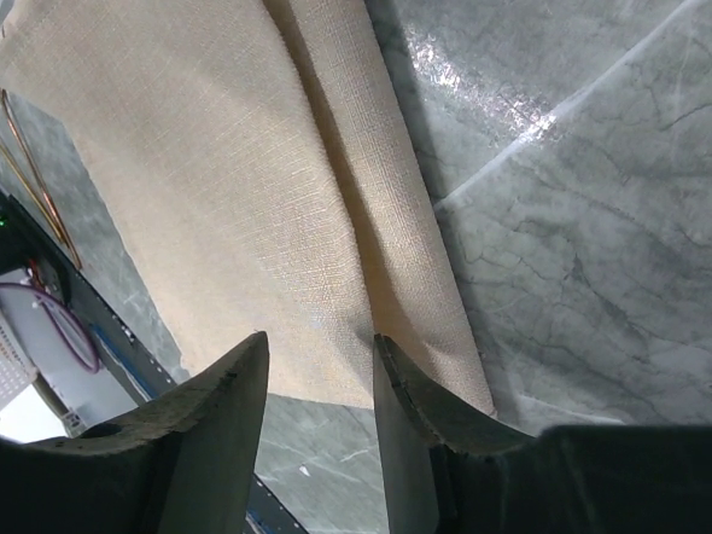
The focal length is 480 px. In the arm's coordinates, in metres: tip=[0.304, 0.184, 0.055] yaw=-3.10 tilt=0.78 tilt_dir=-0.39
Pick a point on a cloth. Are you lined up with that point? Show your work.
Cloth: at (235, 127)
Spot straight below the gripper: (365, 313)
Offset right in the image ≈ -0.066 m
Offset up in the image ≈ 0.052 m
Image right, in the arm's axes = (cos(yaw), sin(yaw)) = (cos(-3.10), sin(-3.10)) = (-0.999, -0.042)
Image up, in the arm's axes = (-sin(yaw), cos(yaw)) = (0.042, -0.999)
Move = offset right * image right + offset up * image up = -0.066 * (-0.999, -0.042) + 0.052 * (0.042, -0.999) = (0.068, -0.049) m
New position = tip + move = (0.304, 0.184) + (0.068, -0.049) = (0.372, 0.135) m
Distance to move = sqrt(0.068^2 + (-0.049)^2) = 0.084 m
Lined up (within 0.02 m)? 0.084 >= 0.02, so no
